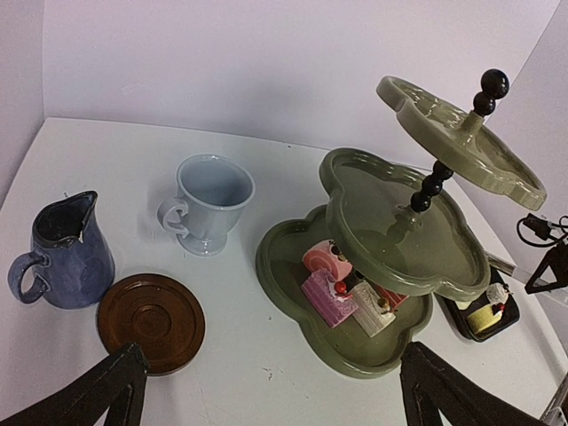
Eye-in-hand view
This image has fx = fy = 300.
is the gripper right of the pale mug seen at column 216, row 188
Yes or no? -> Yes.
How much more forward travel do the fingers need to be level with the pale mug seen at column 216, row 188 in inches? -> 10.6
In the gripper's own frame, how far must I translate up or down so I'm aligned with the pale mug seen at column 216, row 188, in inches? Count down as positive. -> 1.7
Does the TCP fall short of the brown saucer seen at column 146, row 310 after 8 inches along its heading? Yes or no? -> No.
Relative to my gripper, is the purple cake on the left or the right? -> right
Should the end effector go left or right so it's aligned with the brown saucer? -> left
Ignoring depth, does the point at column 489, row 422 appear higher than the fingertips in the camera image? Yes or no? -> No.
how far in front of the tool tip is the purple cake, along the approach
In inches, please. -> 7.4
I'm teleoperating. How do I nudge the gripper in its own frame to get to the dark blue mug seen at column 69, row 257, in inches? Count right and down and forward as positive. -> -7.1, 1.8, 4.6
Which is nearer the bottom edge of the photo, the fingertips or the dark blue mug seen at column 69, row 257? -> The fingertips.
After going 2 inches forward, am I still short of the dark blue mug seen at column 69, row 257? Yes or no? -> Yes.
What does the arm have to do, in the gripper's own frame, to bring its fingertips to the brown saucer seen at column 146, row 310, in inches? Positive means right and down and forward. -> -5.2, 4.9, 5.7
